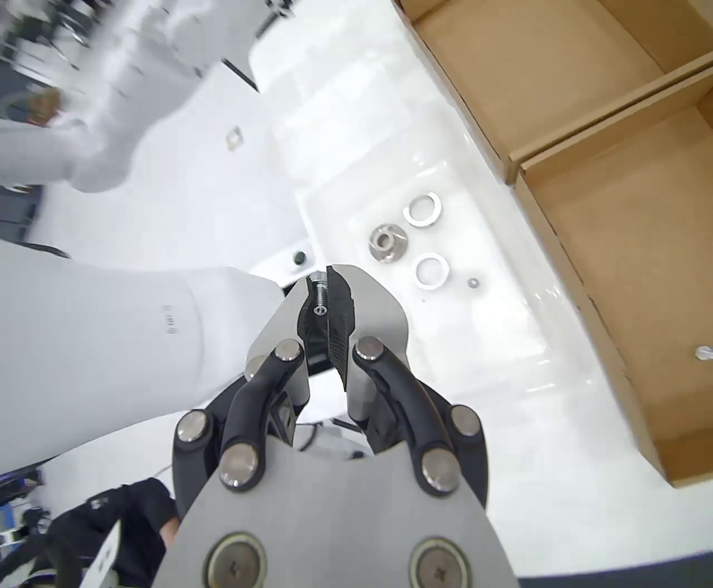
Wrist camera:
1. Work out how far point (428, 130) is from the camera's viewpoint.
Estimated at 36.7 centimetres.
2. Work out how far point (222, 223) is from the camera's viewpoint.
Estimated at 165.3 centimetres.
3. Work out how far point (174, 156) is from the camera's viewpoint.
Estimated at 201.0 centimetres.
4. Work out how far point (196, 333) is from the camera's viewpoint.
Estimated at 35.3 centimetres.
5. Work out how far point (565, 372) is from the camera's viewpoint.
Estimated at 28.0 centimetres.
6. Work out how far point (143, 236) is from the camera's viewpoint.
Estimated at 214.1 centimetres.
